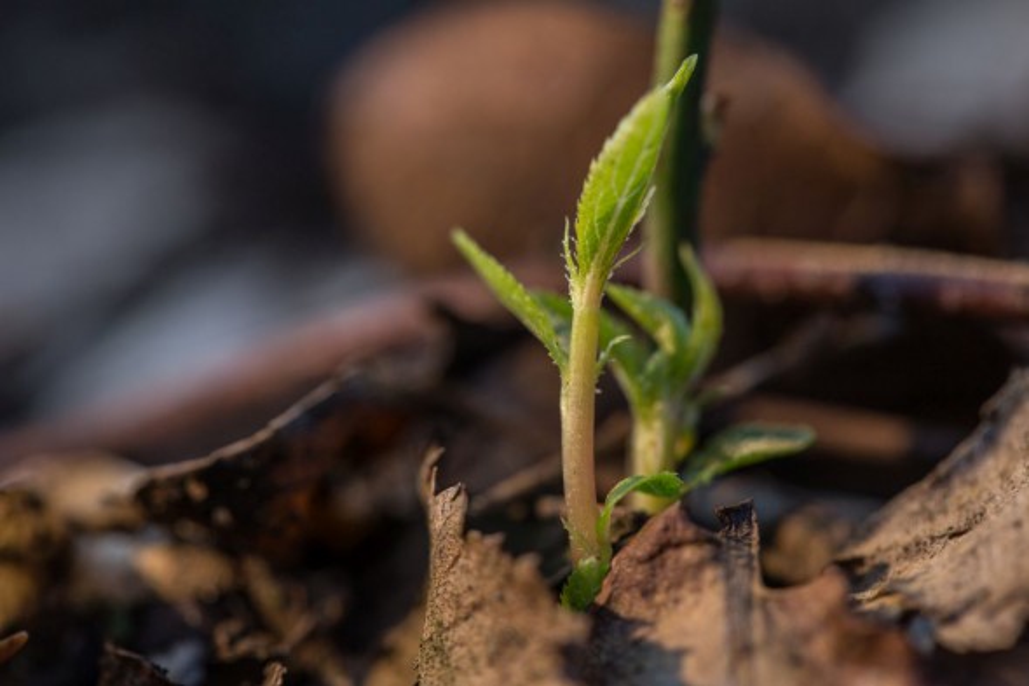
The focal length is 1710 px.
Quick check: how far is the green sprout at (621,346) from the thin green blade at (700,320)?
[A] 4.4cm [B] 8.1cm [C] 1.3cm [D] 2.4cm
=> [C] 1.3cm
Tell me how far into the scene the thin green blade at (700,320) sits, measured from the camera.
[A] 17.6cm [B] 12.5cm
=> [A] 17.6cm
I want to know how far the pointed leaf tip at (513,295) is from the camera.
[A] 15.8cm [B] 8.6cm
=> [A] 15.8cm
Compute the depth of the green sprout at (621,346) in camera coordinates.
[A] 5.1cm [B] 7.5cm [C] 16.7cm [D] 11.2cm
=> [C] 16.7cm
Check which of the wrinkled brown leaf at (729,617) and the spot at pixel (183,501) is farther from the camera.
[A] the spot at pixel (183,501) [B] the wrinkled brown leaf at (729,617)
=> [A] the spot at pixel (183,501)
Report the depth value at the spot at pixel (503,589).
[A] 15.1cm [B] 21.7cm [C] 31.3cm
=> [A] 15.1cm
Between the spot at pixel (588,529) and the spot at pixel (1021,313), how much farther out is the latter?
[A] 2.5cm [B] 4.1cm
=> [B] 4.1cm
